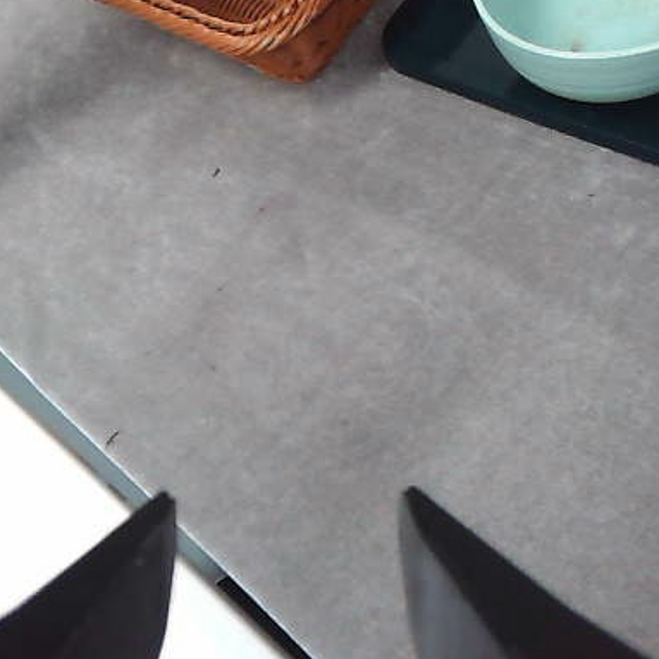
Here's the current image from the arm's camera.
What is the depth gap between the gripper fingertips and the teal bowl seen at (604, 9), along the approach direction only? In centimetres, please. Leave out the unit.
30.3
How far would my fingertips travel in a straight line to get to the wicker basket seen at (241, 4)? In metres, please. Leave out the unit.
0.422
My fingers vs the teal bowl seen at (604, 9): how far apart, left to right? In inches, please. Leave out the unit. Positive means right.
6.1
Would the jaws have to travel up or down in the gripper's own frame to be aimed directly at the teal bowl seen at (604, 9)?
up
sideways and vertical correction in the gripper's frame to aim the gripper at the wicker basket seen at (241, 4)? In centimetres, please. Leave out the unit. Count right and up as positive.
-2.6, 8.6
